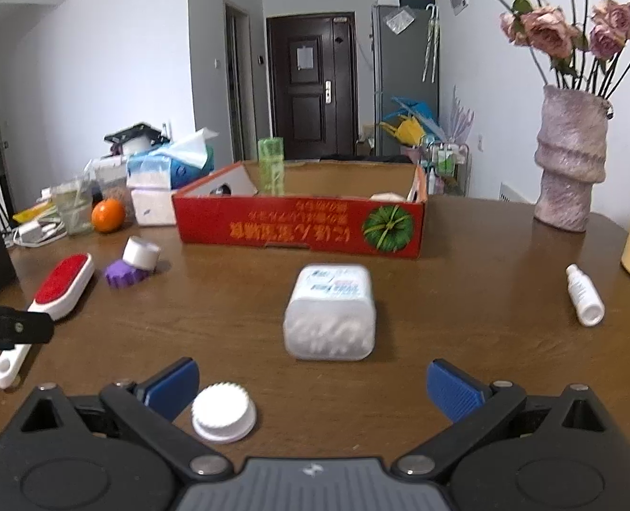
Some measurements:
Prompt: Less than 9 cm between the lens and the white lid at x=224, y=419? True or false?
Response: false

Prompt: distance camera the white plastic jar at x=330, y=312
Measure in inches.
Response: 9.8 in

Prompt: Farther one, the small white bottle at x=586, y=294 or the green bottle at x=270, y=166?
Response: the green bottle

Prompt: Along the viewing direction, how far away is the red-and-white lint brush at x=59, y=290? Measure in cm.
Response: 31.0 cm

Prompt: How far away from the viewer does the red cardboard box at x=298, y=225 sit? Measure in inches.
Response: 16.3 in

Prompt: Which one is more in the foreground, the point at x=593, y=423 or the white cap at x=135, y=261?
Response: the point at x=593, y=423

